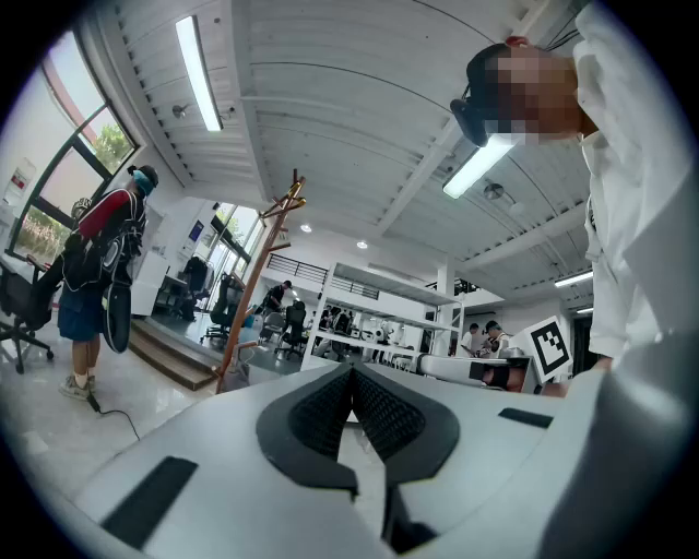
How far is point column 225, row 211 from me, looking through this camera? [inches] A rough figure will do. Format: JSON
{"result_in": 157}
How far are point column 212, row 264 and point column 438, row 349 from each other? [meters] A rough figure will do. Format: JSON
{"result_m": 5.94}
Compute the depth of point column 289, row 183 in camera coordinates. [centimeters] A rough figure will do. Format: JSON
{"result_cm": 221}
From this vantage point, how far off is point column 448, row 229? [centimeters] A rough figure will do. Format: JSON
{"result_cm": 238}
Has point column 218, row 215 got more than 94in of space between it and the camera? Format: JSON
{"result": true}
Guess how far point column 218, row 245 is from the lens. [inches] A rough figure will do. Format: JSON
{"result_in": 168}
